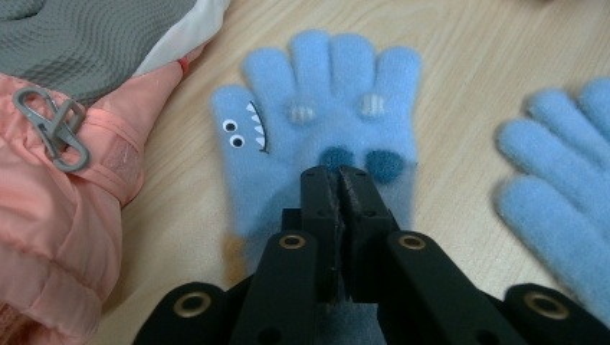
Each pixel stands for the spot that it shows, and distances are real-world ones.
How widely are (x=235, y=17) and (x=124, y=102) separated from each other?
8.2 cm

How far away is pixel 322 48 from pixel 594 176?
4.69 inches

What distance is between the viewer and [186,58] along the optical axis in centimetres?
12.4

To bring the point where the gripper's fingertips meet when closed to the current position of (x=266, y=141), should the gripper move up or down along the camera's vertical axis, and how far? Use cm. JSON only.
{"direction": "up", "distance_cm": 1.9}

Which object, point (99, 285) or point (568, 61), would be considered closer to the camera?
point (99, 285)

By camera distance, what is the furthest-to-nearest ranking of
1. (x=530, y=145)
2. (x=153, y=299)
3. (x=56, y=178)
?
(x=530, y=145) > (x=153, y=299) > (x=56, y=178)

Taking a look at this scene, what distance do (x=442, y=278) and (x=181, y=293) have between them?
0.162 feet

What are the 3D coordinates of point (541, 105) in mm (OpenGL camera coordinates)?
(102, 29, -133)

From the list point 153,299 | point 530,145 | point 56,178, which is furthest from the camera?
point 530,145

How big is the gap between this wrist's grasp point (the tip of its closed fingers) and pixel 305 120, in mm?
29

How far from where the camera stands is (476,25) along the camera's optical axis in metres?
0.156

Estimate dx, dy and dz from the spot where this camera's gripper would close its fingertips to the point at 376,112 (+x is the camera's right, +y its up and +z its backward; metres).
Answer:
(0.018, 0.031, -0.009)

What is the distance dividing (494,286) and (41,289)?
0.129 metres

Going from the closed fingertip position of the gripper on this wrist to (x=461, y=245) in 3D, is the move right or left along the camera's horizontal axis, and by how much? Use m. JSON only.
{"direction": "right", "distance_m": 0.047}

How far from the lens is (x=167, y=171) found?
0.402 ft

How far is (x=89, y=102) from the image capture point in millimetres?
94

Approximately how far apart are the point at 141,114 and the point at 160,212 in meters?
0.036

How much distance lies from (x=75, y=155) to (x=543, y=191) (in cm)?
15.8

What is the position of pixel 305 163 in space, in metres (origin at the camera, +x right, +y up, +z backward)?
(0.000, 0.003, -0.102)

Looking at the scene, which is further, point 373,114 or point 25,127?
point 373,114

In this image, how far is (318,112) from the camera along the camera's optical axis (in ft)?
0.393

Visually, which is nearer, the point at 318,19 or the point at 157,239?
the point at 157,239

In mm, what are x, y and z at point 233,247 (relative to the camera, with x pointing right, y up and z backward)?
(-25, -26, -109)

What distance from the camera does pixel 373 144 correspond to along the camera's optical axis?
10.7 cm

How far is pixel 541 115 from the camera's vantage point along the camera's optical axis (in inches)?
5.19

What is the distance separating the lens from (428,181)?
12.2 centimetres

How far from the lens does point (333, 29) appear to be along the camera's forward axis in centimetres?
15.4
